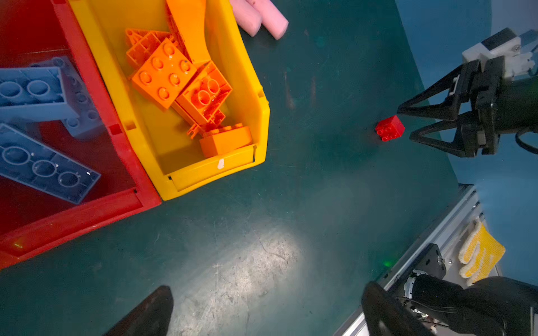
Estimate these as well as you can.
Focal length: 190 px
Who is nearer to the camera, the red lego at (389, 128) or the blue brick at (68, 183)?
blue brick

Sanity check: how long is the orange brick at (167, 71) really in cm? Round it. Leave out the unit.
5

The blue brick at (68, 183) and the orange brick at (167, 71): distance in cm? Round it. Leave out the unit.
12

The orange brick at (167, 71) or the yellow bin at (163, 141), farther from camera?
yellow bin

